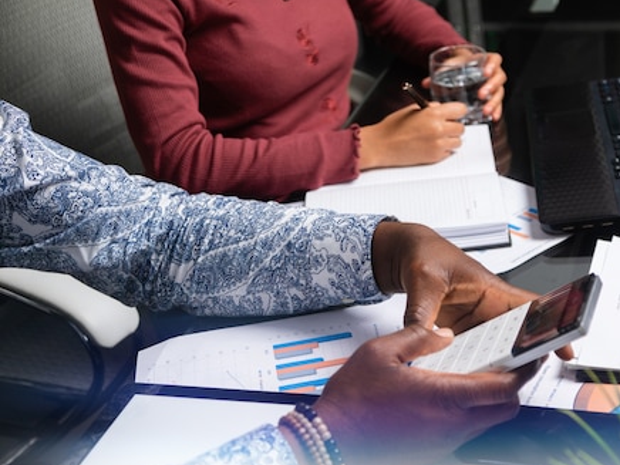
Q1. Please tell me the depth of the smartphone-sized calculator near [521, 332] as seen from the camera. Give it in cm. Reply in plain English.
A1. The depth of the smartphone-sized calculator near [521, 332] is 106cm.

Q2. Hey, which is nearer the camera, the open notebook near [434, 194] or the glass of water near [460, 78]? Reply in plain English.
A2. Of the open notebook near [434, 194] and the glass of water near [460, 78], nearest the camera position is the open notebook.

Q3. Before the grasp: does the glass of water near [460, 78] fit within a 3.1cm grip aperture? Yes or no?
A3. No.

